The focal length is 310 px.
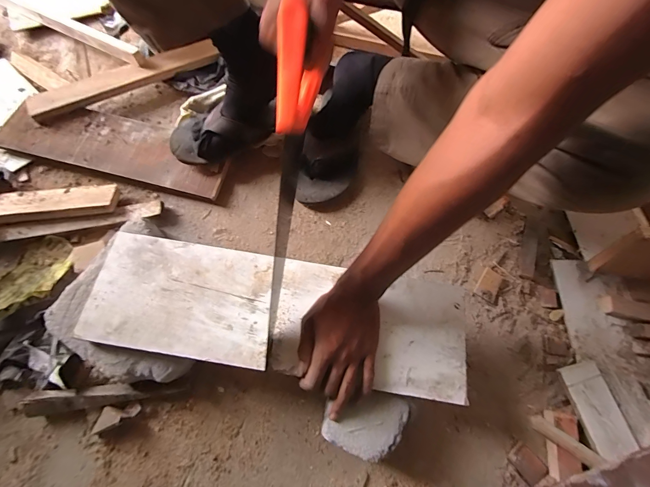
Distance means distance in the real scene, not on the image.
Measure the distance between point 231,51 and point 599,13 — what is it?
491 millimetres

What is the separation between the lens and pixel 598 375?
1.522 ft

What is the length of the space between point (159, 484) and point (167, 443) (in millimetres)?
47

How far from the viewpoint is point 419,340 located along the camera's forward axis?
0.410 m

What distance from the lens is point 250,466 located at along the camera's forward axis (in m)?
0.423

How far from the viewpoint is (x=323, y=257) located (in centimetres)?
53.4

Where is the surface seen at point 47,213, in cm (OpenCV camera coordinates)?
(-45.0, -4.9, 51.2)

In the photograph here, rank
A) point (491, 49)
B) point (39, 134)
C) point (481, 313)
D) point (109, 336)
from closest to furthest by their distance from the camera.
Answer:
point (491, 49) < point (109, 336) < point (481, 313) < point (39, 134)

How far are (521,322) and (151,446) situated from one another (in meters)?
0.575

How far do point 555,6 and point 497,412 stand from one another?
0.487 meters

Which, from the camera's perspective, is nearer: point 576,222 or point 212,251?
point 212,251

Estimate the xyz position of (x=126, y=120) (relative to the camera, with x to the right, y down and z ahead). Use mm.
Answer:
(-371, -231, 590)

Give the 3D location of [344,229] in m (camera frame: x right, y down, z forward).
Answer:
(0.035, -0.025, 0.554)

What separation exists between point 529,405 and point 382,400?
0.778 ft

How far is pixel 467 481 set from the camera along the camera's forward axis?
42.2cm

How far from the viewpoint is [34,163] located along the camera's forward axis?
580 millimetres

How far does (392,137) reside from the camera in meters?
0.484

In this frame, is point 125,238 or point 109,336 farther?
point 125,238

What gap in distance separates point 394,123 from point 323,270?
9.64 inches

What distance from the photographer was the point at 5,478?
0.409 metres

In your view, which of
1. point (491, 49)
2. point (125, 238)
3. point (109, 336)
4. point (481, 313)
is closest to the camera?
point (491, 49)

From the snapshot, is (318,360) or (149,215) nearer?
(318,360)

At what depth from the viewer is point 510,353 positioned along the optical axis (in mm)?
485
